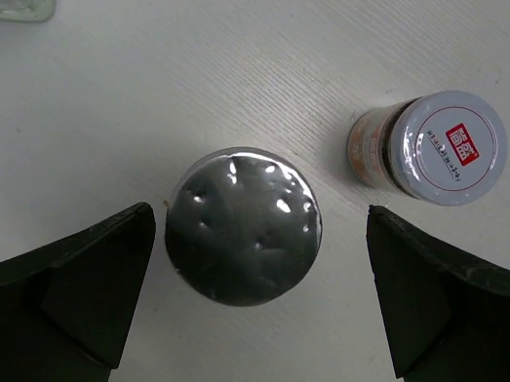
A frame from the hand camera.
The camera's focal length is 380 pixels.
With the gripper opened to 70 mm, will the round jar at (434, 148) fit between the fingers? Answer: yes
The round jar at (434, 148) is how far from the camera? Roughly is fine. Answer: ~195 mm
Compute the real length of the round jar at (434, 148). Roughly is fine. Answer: ~96 mm
